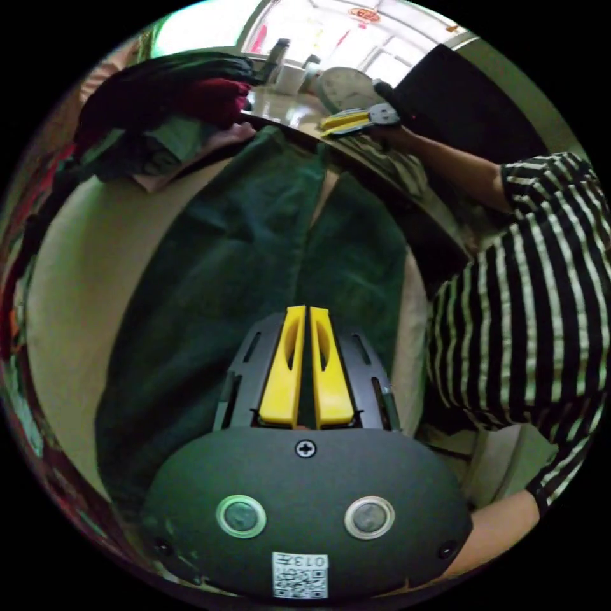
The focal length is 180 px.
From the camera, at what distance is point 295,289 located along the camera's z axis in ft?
1.25

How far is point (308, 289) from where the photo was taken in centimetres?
39.2

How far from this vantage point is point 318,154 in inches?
18.40
